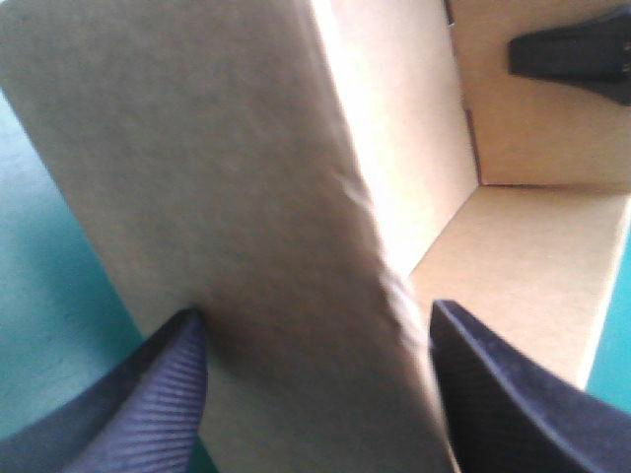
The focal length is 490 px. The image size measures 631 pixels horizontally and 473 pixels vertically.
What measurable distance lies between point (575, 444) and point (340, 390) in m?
0.054

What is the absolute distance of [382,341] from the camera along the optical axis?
0.093 meters

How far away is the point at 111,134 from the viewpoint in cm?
10.9

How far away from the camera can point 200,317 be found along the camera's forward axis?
11.7cm

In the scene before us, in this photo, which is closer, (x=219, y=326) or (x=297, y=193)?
(x=297, y=193)

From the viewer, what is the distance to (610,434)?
0.065m

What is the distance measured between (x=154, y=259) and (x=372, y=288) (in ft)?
0.204

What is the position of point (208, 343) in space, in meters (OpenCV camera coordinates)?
(-0.026, 0.033, 0.124)

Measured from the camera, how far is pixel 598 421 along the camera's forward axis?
0.068 meters

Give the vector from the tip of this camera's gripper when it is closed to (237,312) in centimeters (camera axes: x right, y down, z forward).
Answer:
(-1.9, -0.8, -0.6)

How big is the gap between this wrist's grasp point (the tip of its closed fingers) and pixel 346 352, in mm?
21

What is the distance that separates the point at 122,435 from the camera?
0.236 ft

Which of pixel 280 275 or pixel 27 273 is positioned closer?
pixel 280 275

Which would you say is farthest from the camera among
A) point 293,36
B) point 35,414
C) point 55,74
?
point 35,414

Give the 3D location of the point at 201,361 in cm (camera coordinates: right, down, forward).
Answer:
(-2.5, 3.4, 11.3)

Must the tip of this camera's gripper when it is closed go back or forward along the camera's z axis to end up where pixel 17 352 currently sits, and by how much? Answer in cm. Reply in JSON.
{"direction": "forward", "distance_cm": 12.9}

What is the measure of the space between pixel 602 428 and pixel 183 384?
0.075 metres

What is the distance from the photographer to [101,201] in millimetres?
125

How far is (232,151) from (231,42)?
0.020m

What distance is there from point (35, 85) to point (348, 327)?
0.093m

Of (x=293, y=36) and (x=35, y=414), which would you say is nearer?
(x=293, y=36)

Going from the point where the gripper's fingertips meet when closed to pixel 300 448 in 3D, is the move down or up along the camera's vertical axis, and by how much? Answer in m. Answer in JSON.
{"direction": "down", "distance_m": 0.031}

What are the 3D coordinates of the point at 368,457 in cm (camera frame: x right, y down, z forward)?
(1.3, 5.7, 11.4)

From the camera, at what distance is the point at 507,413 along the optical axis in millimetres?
77

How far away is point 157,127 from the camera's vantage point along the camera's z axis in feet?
0.326

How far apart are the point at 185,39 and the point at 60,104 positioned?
0.047m

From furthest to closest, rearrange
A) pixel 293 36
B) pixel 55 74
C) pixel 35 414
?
1. pixel 35 414
2. pixel 55 74
3. pixel 293 36
